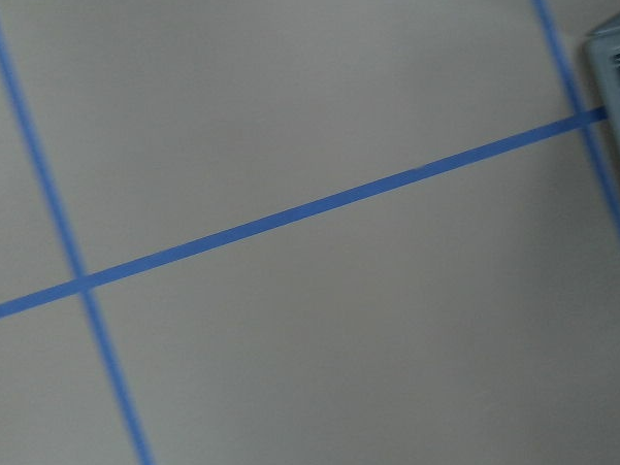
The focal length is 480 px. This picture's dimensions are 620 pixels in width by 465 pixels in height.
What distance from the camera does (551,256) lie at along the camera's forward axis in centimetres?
36.5

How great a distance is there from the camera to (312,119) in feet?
1.181

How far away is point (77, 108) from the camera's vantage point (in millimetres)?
354

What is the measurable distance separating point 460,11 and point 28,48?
0.327 metres

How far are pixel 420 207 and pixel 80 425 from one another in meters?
0.297

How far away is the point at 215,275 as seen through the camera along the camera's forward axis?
0.355 metres

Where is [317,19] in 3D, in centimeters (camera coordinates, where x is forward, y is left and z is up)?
(36.2, -0.5, 16.2)

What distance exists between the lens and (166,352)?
1.156 ft

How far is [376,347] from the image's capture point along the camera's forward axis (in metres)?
0.358

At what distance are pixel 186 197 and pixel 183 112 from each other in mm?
63

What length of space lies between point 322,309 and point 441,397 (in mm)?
111

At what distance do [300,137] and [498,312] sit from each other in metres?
0.200

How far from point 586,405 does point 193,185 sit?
0.340 m

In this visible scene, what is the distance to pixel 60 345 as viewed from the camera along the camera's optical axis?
348 millimetres

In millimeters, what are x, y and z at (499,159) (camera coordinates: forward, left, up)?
(365, -145, 56)

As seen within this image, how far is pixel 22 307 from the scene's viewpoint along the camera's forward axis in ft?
1.145

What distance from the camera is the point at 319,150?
1.179 ft

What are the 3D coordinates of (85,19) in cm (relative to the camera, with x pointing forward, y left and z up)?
(35.7, 16.9, 16.0)
